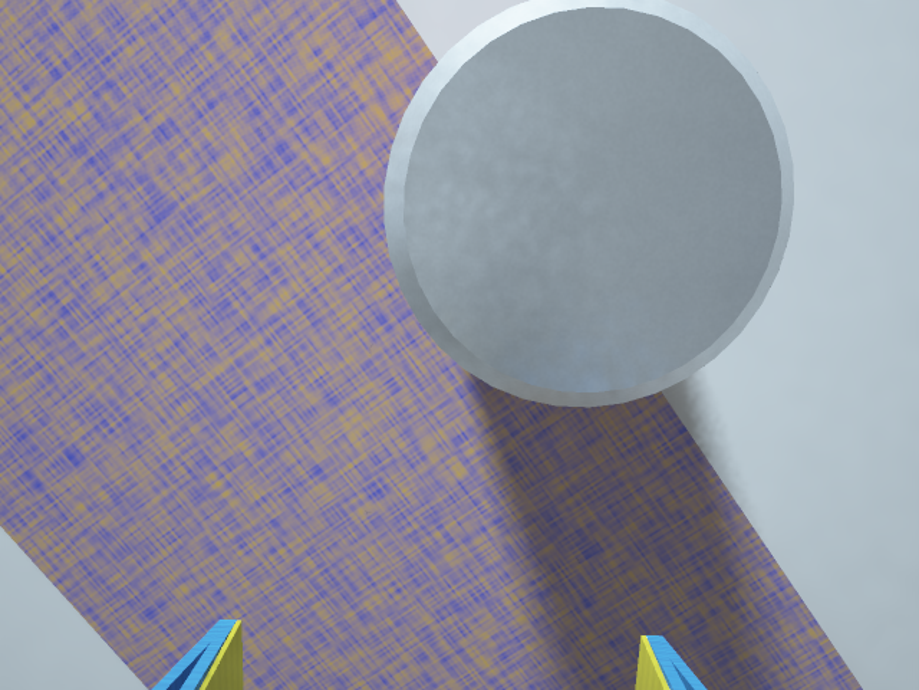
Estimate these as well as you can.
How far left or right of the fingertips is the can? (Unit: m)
right 0.026
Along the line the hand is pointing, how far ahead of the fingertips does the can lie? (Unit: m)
0.023
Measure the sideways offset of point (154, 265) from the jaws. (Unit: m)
left 0.103
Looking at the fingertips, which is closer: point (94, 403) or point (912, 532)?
point (94, 403)
